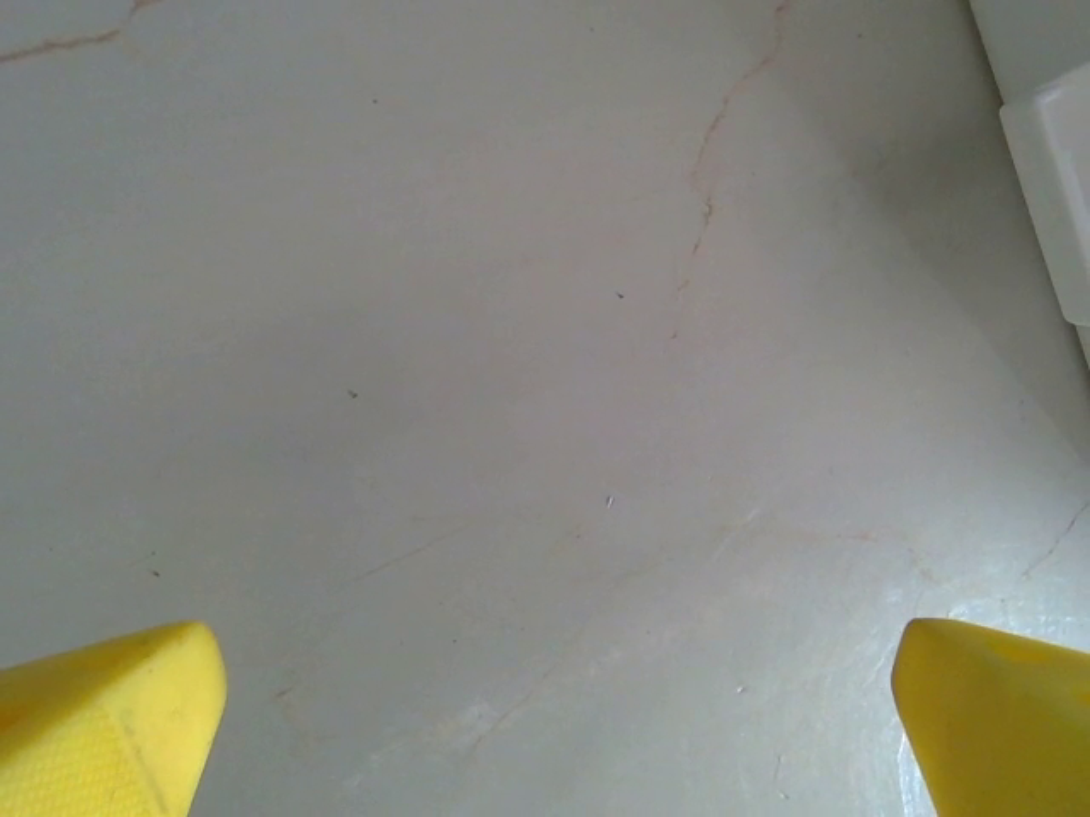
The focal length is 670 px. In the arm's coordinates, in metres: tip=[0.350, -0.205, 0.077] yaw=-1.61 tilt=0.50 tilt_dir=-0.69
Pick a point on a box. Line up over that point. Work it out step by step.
Box: at (1053, 171)
Going straight down, the gripper lands at: (475, 553)
Gap right in the picture ≈ 0.101 m
Gap up in the picture ≈ 0.076 m
Picture right, in the arm's axes = (cos(yaw), sin(yaw)) = (cos(-1.61), sin(-1.61)) = (-0.039, -0.999)
Picture up, in the arm's axes = (-sin(yaw), cos(yaw)) = (0.999, -0.039)
Move = gap right * picture right + gap up * picture up = 0.101 * (-0.039, -0.999) + 0.076 * (0.999, -0.039) = (0.072, -0.104) m
Goal = tip + move = (0.350, -0.205) + (0.072, -0.104) = (0.422, -0.309) m
Distance to move = sqrt(0.072^2 + (-0.104)^2) = 0.126 m
Lined up to begin with (within 0.02 m)? 0.126 >= 0.02, so no
